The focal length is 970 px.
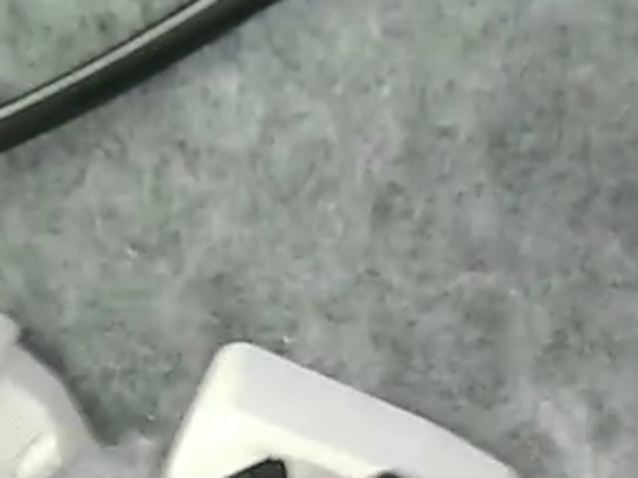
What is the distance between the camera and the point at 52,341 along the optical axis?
12.4cm

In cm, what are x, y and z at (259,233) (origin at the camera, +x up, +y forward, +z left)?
(0.1, 11.7, 0.7)

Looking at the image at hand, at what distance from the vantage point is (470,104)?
0.11m

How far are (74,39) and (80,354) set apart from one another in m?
0.04

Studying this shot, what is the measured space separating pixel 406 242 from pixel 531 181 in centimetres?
1.6

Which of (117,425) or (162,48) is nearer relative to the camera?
(162,48)

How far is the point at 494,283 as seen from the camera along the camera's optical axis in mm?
118

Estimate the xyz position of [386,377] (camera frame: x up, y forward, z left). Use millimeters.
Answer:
(-18, 124, -9)

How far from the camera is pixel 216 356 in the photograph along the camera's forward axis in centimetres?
12.4

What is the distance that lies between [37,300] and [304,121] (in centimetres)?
4.0

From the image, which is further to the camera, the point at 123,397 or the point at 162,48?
the point at 123,397

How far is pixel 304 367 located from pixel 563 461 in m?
0.04

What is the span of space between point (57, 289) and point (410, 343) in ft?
0.14

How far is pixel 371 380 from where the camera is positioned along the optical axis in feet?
0.41

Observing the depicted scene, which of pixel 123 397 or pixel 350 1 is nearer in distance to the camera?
pixel 350 1

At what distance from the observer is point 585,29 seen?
10.5 cm

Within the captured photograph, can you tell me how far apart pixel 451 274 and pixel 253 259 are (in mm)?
24

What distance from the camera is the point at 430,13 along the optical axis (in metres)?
0.10

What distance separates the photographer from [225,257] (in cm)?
11.8

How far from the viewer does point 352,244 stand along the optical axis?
0.382 feet

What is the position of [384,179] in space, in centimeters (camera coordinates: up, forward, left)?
(0.7, 11.3, -0.8)
